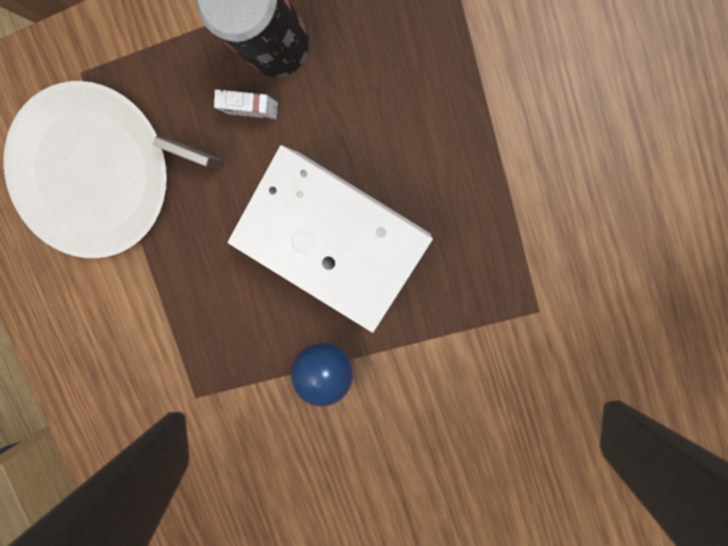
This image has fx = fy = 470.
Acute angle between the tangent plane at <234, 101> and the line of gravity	90°
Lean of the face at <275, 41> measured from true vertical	0°
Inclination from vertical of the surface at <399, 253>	90°
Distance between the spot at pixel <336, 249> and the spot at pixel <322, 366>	12 cm
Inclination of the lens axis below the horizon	79°
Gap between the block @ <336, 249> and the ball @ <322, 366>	5 cm
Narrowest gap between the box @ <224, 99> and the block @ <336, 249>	4 cm
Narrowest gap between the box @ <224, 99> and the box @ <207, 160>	5 cm
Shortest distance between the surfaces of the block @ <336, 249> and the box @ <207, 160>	6 cm
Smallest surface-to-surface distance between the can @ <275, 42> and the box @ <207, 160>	10 cm
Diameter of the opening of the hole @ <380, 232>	1 cm
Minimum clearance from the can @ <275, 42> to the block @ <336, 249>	8 cm
